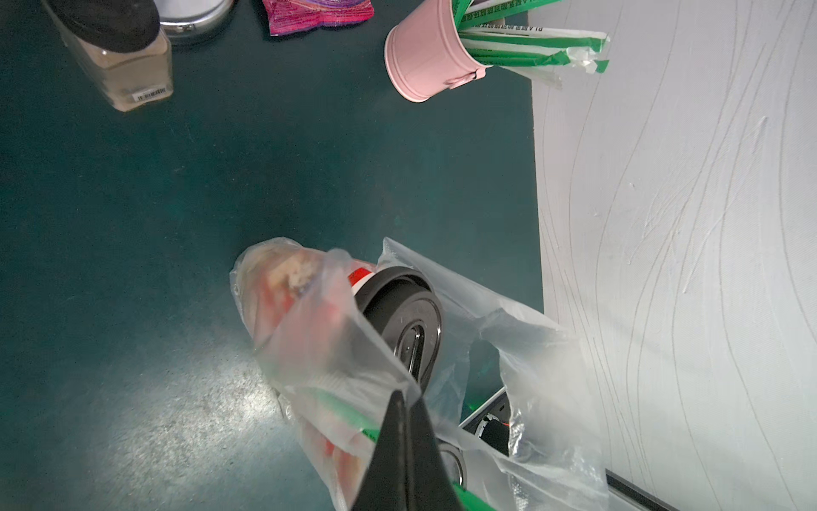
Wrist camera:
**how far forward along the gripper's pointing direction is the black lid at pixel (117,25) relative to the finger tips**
11.1 cm

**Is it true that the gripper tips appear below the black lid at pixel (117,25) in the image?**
yes

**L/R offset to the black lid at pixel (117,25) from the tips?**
14.2 cm left

